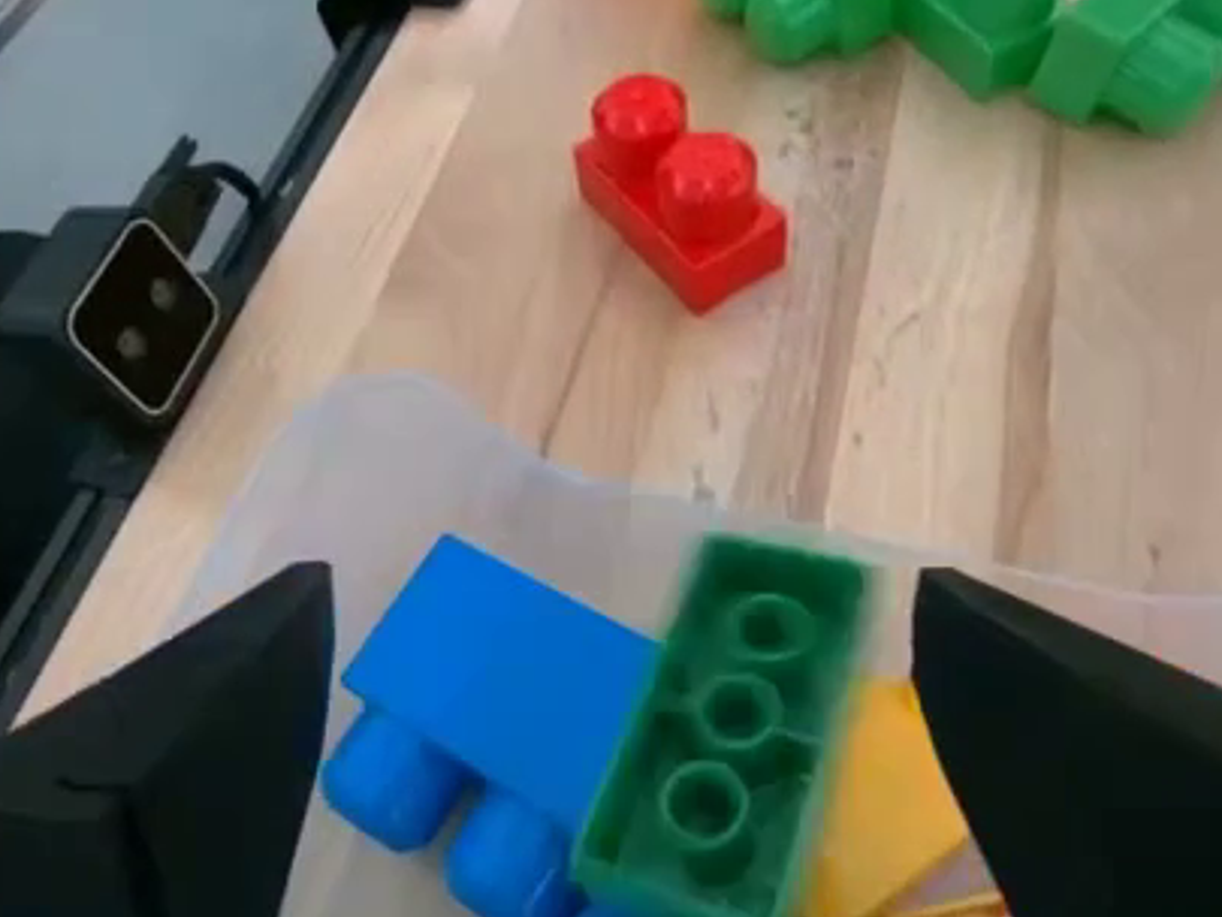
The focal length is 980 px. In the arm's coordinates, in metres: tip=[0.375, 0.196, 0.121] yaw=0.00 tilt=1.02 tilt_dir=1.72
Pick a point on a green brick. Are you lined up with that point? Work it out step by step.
Green brick: pixel (698, 837)
Spot straight below the gripper: (684, 759)
Gap right in the image: about 0.001 m
Gap up in the image: about -0.010 m
Image right, in the arm's axes = (cos(yaw), sin(yaw)) = (cos(0.00), sin(0.00)) = (1.000, 0.000)
Image up, in the arm's axes = (-sin(yaw), cos(yaw)) = (0.000, 1.000)
Move = gap right * image right + gap up * image up = 0.001 * (1.000, 0.000) + (-0.010) * (0.000, 1.000) = (0.001, -0.010) m
Target = tip + move = (0.375, 0.196) + (0.001, -0.010) = (0.376, 0.186) m
Length of the move = sqrt(0.001^2 + (-0.010)^2) = 0.010 m
Lined up (within 0.02 m)? 0.010 < 0.02, so yes
